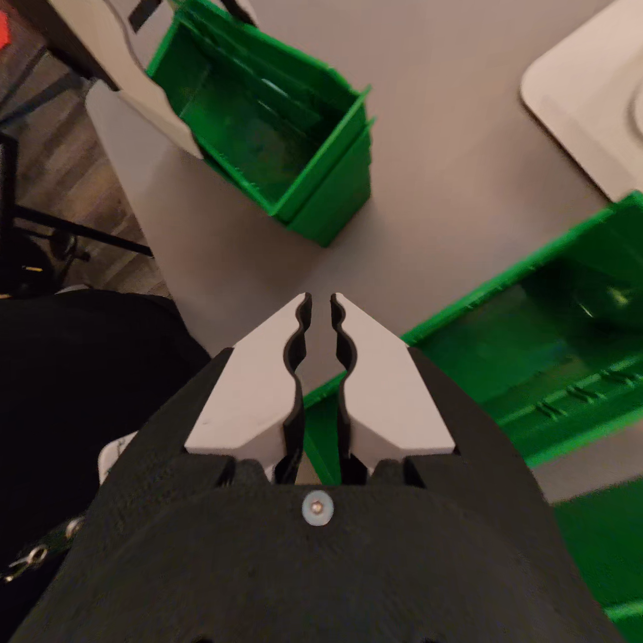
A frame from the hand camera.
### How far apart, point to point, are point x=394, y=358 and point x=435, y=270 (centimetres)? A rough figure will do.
The segment joining point x=394, y=358 and point x=435, y=270 has a length of 22 centimetres.

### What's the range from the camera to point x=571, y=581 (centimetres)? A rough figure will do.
The z-distance from the camera to point x=571, y=581 is 4 centimetres.

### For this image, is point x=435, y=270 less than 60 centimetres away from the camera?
yes

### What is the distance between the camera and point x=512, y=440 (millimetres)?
The range from the camera to point x=512, y=440 is 185 millimetres.

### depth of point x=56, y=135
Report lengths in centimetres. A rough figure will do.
Point x=56, y=135 lies at roughly 194 centimetres from the camera.

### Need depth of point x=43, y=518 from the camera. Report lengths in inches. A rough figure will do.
The range from the camera to point x=43, y=518 is 7 inches.

